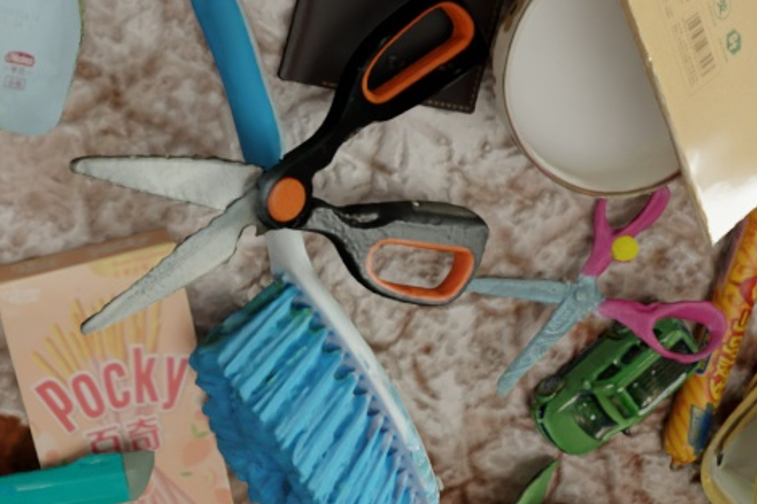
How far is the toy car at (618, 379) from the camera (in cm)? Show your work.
Edge pixels: (547, 440), (688, 322)
Physical size ≈ 9.2 cm
Apparent size = √((688 − 547)² + (440 − 322)²) = 184 px
Focal length ≈ 1480 px
Depth = focal length × physical size / apparent size = 1480 × 9.2 / 184 = 74.0 cm
